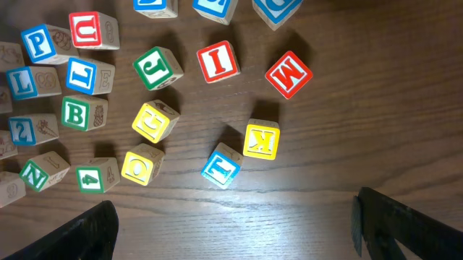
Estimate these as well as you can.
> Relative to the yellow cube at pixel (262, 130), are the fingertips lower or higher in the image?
Lower.
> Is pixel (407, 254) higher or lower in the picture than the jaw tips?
Lower.
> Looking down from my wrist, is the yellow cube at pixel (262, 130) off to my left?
No.
